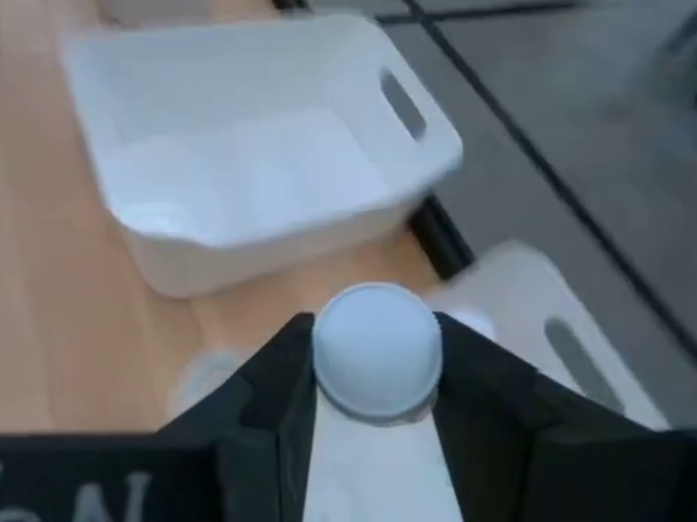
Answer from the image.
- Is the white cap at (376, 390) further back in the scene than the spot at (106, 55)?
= Nope.
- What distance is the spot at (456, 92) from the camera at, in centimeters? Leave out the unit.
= 183.7
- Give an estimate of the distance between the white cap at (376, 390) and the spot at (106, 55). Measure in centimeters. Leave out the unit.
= 26.0
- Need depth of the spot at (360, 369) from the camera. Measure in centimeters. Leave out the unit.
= 8.9
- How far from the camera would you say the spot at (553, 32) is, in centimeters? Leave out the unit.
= 226.2
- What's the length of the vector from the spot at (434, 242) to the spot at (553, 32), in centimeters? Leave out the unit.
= 239.5
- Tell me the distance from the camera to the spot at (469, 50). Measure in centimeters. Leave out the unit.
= 200.9
